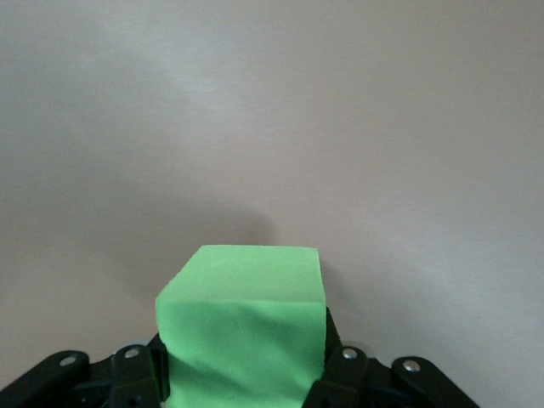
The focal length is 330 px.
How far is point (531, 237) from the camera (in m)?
0.210
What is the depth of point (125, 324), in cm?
21.3
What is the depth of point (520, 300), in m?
0.213
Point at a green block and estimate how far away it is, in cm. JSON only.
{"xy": [240, 314], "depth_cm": 11.4}
